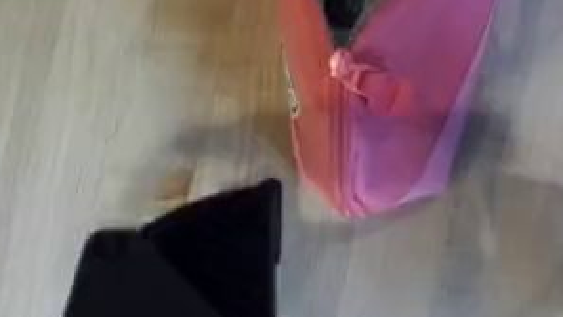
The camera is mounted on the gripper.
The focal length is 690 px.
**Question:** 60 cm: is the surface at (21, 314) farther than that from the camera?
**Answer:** no

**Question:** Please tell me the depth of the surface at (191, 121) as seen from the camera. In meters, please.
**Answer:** 0.376 m

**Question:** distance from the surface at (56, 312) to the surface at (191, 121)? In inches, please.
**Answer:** 5.0 in

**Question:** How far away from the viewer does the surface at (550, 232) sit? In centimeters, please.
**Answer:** 35.8 cm

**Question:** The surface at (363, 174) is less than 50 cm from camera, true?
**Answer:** yes

